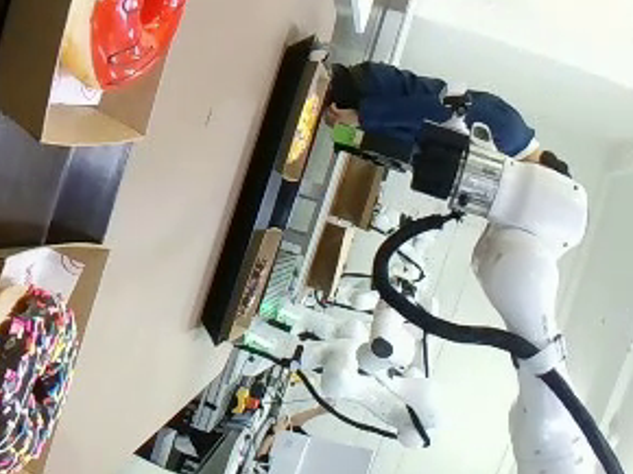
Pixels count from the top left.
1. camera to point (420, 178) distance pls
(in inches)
39.8 inches
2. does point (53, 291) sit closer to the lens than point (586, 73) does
yes
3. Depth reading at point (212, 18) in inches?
24.0 inches
